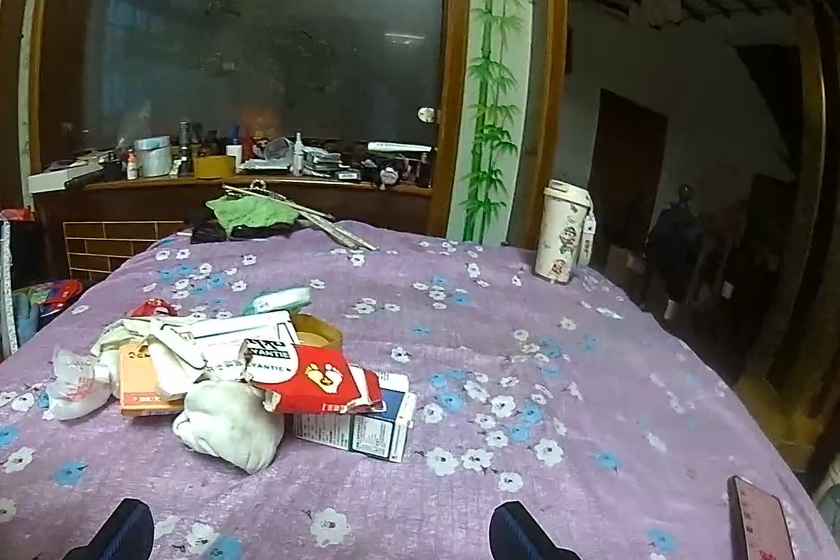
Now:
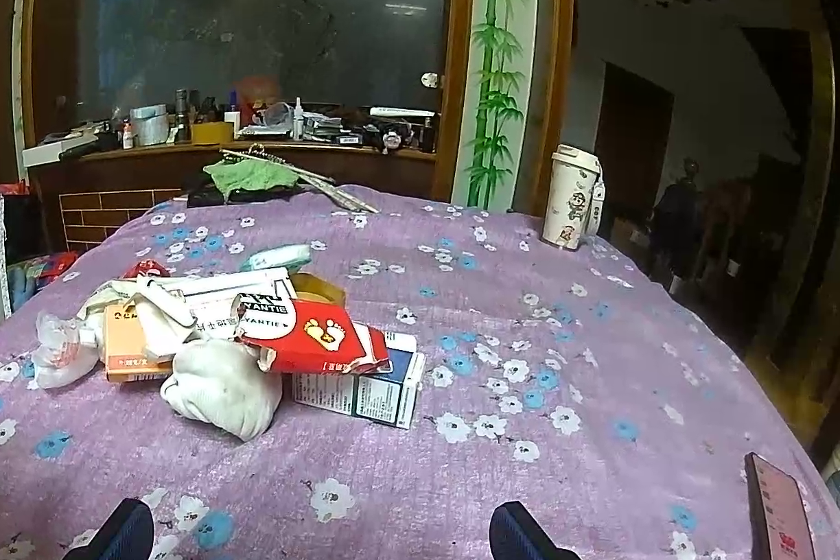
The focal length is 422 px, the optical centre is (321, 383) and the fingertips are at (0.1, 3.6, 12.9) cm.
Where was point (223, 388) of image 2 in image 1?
[231, 425]
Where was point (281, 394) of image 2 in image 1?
[284, 431]
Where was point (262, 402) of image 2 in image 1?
[266, 438]
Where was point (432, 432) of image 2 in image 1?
[422, 465]
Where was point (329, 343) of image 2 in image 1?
[327, 386]
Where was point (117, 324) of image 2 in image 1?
[131, 362]
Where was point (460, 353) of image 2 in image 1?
[450, 391]
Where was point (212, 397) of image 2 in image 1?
[220, 434]
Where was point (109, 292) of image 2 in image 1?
[122, 331]
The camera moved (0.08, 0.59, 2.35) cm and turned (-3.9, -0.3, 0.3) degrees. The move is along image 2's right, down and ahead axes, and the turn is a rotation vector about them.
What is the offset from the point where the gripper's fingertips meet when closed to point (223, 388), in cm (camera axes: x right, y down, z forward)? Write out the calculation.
In image 1: (231, 425)
Lens distortion: small
Corrected for the turn = (231, 425) rotated by (3.9, 0.3, -0.3) degrees = (234, 397)
Parallax in x = 234 − 223 = 11 px
Pixels from centre = 234 − 321 = -87 px
Depth = (focal length × move right − pixels from centre × move ahead) ÷ parallax = (422 × 0.08 − (-87) × 2.35) ÷ 11 = (33.76 − (-204.45)) ÷ 11 = 238.21 ÷ 11 = 21.7 cm
Right of the camera = (x − centre x) × depth ÷ focal length = (223 − 321) × 21.7 ÷ 422 = -5.0 cm
Down from the camera = (y − centre y) × depth ÷ focal length = (388 − 383) × 21.7 ÷ 422 = 0.3 cm
Offset = (right, down, depth) − fingertips = (-5.0, 0.3, 21.7) − (0.1, 3.6, 12.9) = (-5.1, -3.3, 8.8) cm
Between the fingers? no
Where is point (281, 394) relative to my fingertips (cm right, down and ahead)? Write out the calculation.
In image 1: (284, 431)
Lens distortion: small
Corrected for the turn = (284, 431) rotated by (3.9, 0.3, -0.3) degrees = (287, 402)
Parallax in y = 402 − 394 = 8 px, too small to triangulate
Depth by eye ≈ 25.1 cm
Right of the camera = (x − centre x) × depth ÷ focal length = (281 − 321) × 25.1 ÷ 422 = -2.4 cm
Down from the camera = (y − centre y) × depth ÷ focal length = (394 − 383) × 25.1 ÷ 422 = 0.7 cm
Offset = (right, down, depth) − fingertips = (-2.4, 0.7, 25.1) − (0.1, 3.6, 12.9) = (-2.5, -2.9, 12.2) cm
Between the fingers? no
